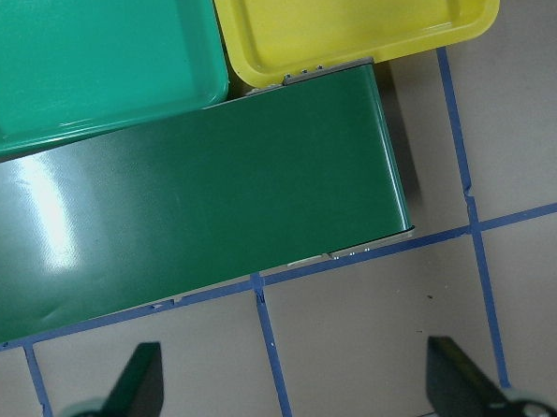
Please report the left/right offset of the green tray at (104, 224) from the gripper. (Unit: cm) Left: 14.5 centimeters.
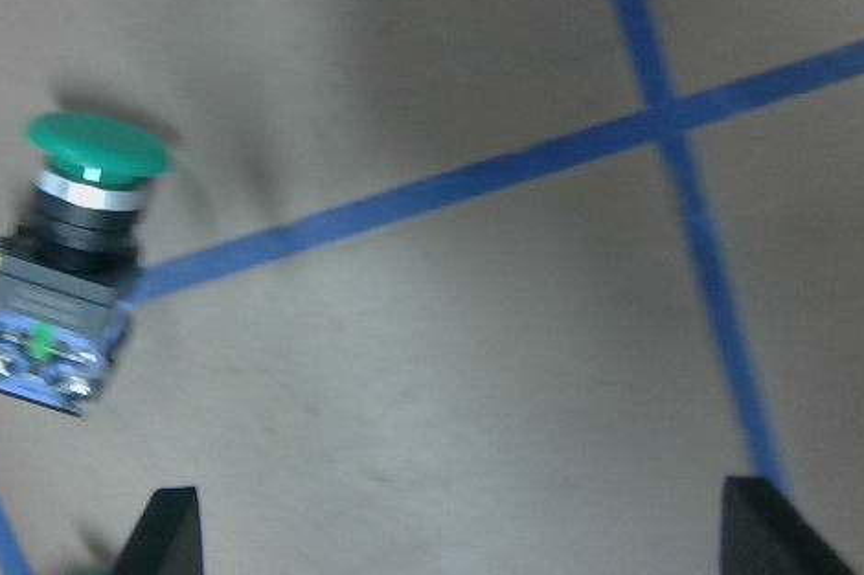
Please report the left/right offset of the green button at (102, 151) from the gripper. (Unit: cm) Left: 8.8 centimeters.
